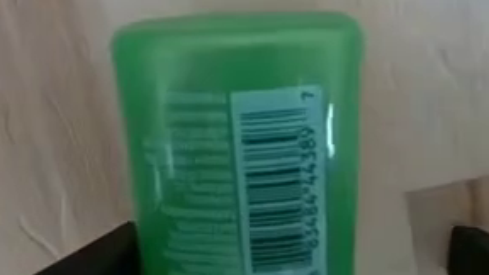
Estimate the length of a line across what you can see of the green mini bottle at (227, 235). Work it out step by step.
Real size ≈ 3.4 cm
Endpoints: (141, 235), (354, 235)
Size in the image = 354 - 141 = 213 px
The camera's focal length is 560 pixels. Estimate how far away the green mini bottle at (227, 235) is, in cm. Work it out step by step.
Depth = focal length × real size / size in the image = 560 × 3.4 / 213 = 8.9 cm
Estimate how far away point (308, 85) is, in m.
0.077
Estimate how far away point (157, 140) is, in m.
0.082
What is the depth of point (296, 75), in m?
0.077
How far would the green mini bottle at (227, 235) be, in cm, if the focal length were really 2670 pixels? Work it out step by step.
Depth = focal length × real size / size in the image = 2670 × 3.4 / 213 = 42.6 cm
